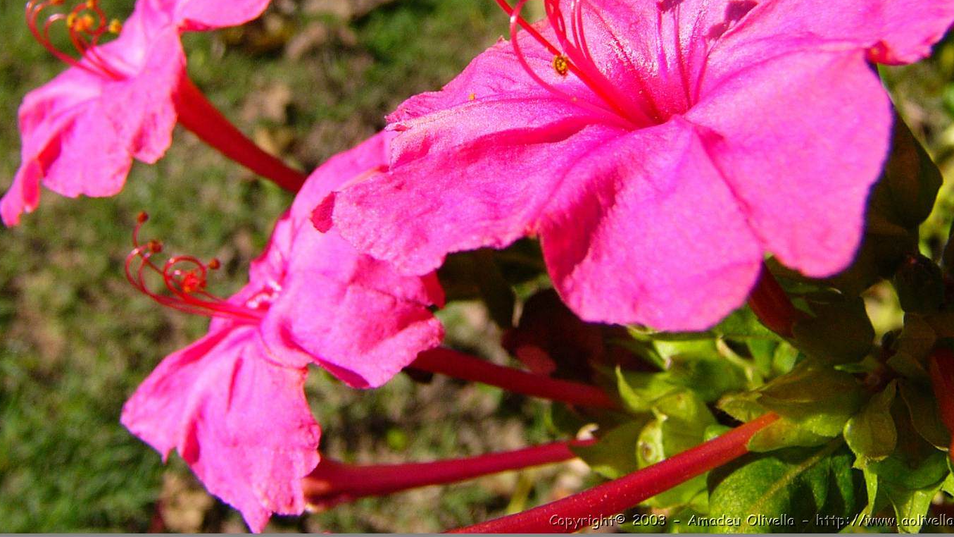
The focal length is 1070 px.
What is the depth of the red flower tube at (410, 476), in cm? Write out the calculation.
Edges: (303, 496), (590, 439)
Actual size ≈ 3.6 cm
Size in the image = √((590 − 303)² + (496 − 439)²) = 293 px
Depth = focal length × actual size / size in the image = 1070 × 3.6 / 293 = 13.1 cm
